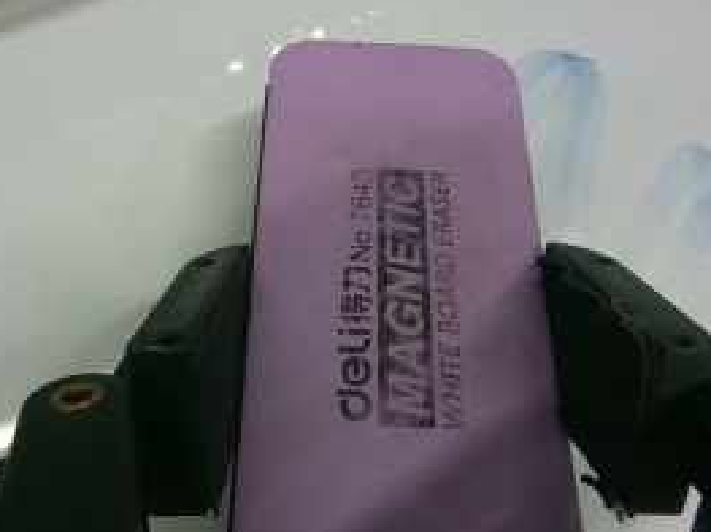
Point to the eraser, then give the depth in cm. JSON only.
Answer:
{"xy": [404, 338], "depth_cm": 8.5}

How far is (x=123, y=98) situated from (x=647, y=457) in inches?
5.34

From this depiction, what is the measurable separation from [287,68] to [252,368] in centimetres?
5.4

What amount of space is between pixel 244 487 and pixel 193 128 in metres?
0.095

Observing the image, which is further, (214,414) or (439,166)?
(439,166)

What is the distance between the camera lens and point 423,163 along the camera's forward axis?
97mm

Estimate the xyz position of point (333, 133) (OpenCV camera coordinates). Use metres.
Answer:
(-0.004, -0.022, 0.098)

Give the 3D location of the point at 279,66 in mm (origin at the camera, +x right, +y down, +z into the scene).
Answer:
(-14, -36, 104)

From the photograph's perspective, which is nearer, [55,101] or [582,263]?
[582,263]

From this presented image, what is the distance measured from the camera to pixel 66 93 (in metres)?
0.144

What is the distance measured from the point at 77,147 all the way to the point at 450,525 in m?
0.118

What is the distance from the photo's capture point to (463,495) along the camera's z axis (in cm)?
7.7

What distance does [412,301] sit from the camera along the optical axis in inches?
3.43

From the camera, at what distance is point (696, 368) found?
0.218ft

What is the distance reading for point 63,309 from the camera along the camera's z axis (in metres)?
0.121

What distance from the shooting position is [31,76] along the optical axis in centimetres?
14.5

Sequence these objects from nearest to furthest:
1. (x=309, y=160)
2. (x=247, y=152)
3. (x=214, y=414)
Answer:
(x=214, y=414)
(x=309, y=160)
(x=247, y=152)

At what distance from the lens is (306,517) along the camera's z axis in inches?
2.94
